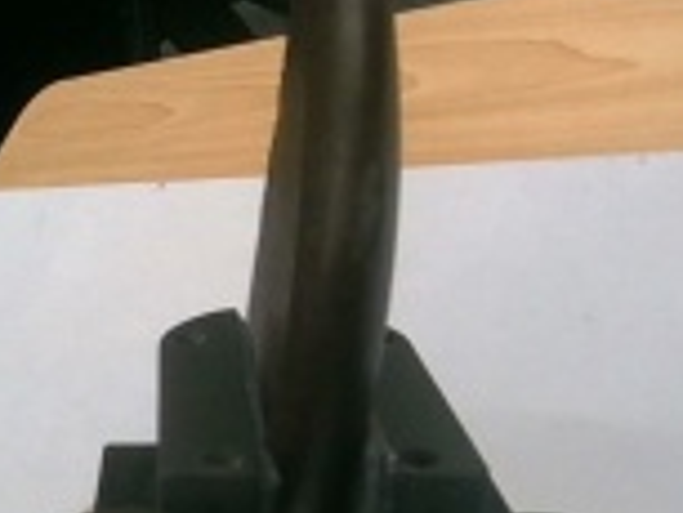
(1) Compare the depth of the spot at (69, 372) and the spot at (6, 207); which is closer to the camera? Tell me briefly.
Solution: The spot at (69, 372) is nearer the lens.
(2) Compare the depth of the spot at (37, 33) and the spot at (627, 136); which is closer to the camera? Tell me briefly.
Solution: The spot at (627, 136) is nearer the lens.
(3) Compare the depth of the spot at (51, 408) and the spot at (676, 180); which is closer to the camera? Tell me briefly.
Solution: The spot at (676, 180) is nearer the lens.
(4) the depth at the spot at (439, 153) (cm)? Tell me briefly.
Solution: Roughly 35.8 cm from the viewpoint.
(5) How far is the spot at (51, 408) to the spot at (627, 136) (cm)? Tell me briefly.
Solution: Somewhere around 22.3 cm.
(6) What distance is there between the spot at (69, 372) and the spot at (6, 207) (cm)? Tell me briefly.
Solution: The distance is about 13.9 cm.
